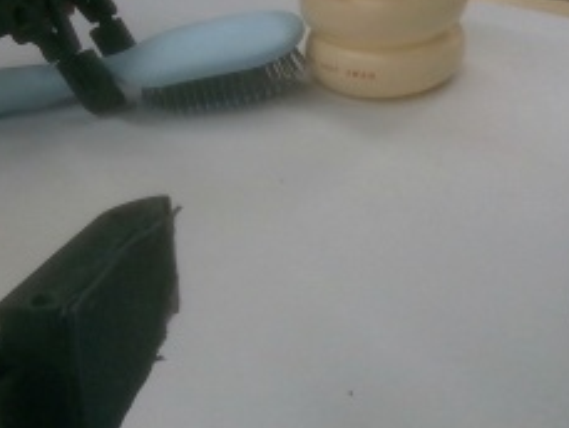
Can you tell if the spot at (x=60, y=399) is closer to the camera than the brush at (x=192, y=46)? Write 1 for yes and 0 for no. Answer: 1
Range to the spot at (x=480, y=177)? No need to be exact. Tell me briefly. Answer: The depth at the spot at (x=480, y=177) is 26 cm.
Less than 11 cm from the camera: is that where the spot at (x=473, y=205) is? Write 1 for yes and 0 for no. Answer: 0
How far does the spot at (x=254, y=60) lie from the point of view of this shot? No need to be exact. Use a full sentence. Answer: The photo places the spot at (x=254, y=60) at a depth of 33 cm.
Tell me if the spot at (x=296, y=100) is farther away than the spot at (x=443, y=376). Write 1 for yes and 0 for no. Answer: 1
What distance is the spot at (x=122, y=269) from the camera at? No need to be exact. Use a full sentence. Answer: Looking through the camera, the spot at (x=122, y=269) is about 8 cm away.
